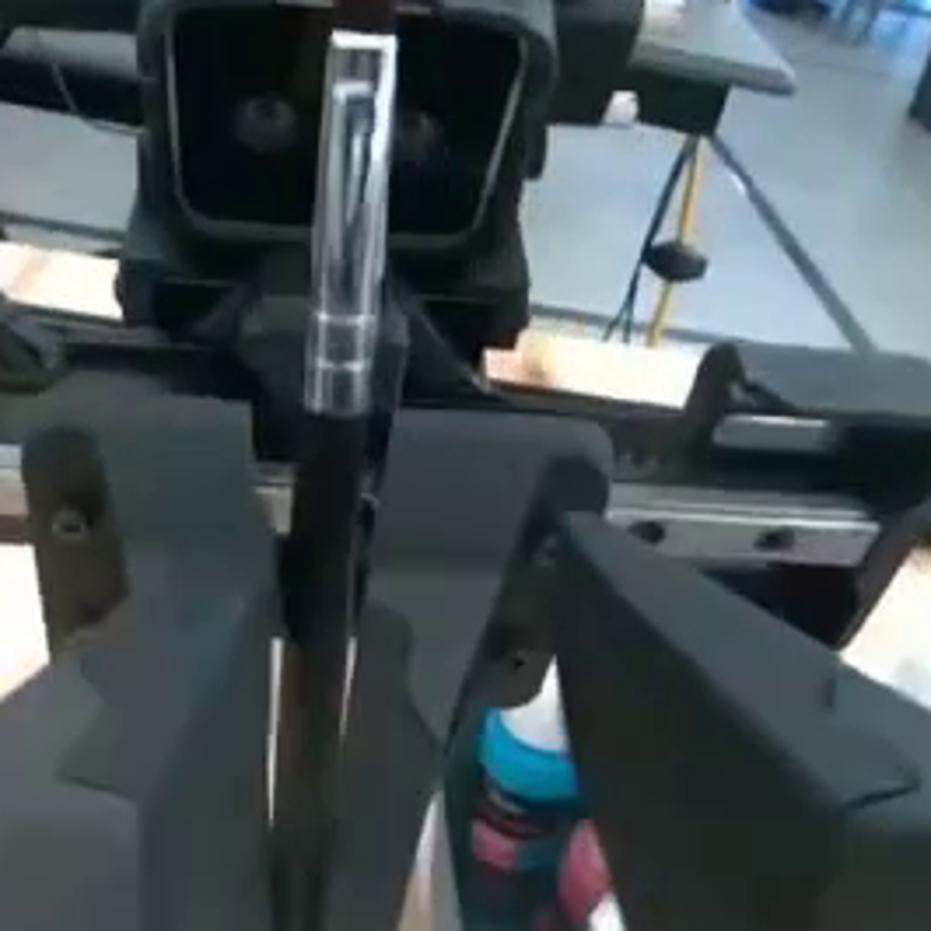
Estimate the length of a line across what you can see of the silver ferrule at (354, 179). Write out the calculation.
Physical size ~ 3.2 cm
Edges: (337, 415), (365, 31)
Size in pixels = sqrt((365 - 337)**2 + (415 - 31)**2) = 385 px
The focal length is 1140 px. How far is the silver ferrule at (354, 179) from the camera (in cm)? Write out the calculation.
Distance from the camera = focal length * physical size / size in pixels = 1140 * 3.2 / 385 = 9.5 cm
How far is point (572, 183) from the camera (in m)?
3.613
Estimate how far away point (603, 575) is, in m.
0.090
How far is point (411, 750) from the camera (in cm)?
12.6
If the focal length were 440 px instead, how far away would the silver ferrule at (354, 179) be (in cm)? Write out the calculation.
Distance from the camera = focal length * physical size / size in pixels = 440 * 3.2 / 385 = 3.7 cm
